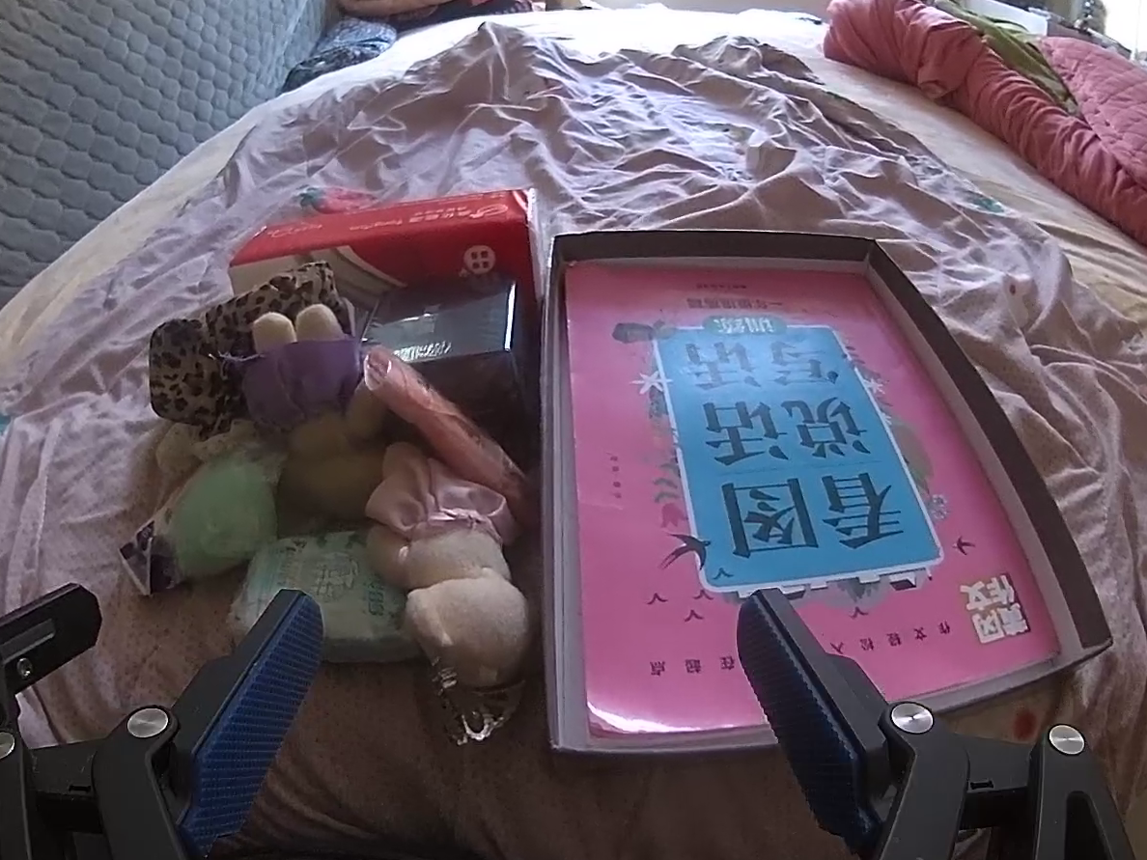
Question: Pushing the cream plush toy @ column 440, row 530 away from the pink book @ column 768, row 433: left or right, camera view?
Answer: left

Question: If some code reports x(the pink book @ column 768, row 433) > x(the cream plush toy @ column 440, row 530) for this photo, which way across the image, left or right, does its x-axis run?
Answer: right

